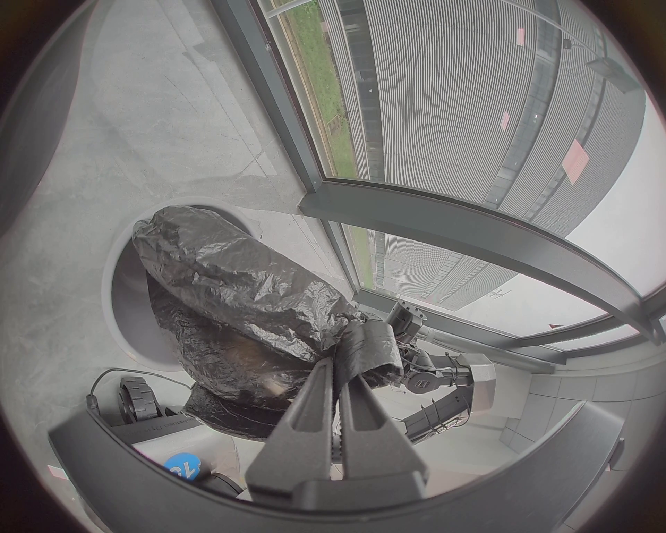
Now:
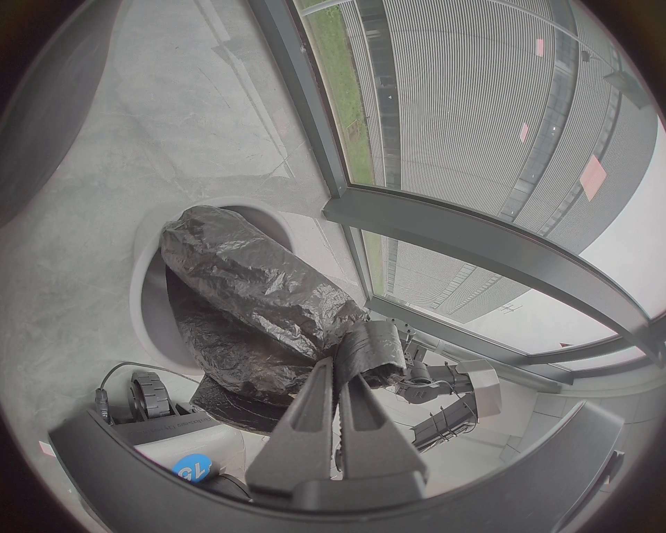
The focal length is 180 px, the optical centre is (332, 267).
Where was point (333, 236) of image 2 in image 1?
[313, 231]
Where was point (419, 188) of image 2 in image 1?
[403, 180]
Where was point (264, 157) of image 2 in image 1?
[235, 156]
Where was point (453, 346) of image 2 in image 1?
[443, 333]
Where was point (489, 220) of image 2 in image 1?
[473, 208]
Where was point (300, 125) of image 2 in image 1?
[273, 121]
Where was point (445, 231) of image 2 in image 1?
[426, 221]
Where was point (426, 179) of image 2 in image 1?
[410, 171]
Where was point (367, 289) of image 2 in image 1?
[353, 283]
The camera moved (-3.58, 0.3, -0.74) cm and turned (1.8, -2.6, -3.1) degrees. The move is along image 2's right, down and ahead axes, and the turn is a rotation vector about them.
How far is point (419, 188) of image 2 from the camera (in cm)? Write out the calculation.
Match in image 1: (403, 180)
Lens distortion: too large to triangulate
Depth by eye: about 57.6 cm
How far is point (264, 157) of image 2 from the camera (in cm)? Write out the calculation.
Match in image 1: (235, 156)
Lens distortion: too large to triangulate
Depth by eye: about 40.0 cm
